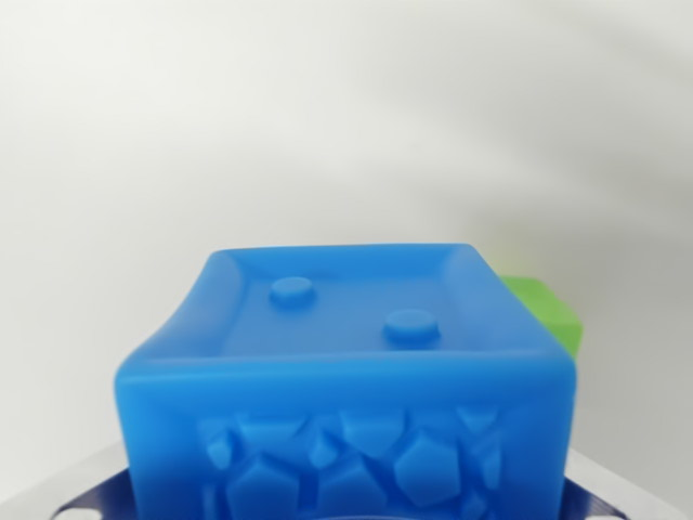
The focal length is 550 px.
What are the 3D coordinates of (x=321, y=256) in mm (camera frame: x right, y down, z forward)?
(-7, -1, 106)

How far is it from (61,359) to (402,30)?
222 millimetres

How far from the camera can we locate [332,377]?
0.068 metres

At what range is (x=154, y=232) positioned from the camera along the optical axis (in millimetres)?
254

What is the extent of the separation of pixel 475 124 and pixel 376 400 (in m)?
0.195

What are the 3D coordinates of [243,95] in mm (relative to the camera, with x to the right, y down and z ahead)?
(-48, -71, 237)

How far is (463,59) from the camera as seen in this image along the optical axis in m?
0.233

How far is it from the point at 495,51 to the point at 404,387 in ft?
0.660

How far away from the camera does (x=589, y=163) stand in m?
0.245

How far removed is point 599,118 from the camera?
0.240 meters

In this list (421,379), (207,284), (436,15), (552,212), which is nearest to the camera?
(421,379)

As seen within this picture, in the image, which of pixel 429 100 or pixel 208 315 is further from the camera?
pixel 429 100

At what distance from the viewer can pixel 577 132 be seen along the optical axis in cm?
24.2

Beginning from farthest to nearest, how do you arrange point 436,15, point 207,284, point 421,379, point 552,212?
point 552,212, point 436,15, point 207,284, point 421,379

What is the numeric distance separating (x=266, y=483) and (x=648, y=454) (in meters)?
0.280

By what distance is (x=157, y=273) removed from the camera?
25.9 cm

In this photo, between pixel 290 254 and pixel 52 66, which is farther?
pixel 52 66

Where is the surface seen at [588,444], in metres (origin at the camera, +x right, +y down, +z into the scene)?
(0.121, 0.095, 0.286)

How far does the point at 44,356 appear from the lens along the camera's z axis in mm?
271

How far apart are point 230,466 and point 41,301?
0.763ft

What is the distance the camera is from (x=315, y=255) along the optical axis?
0.347ft

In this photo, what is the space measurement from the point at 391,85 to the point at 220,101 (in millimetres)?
74

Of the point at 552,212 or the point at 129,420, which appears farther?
the point at 552,212
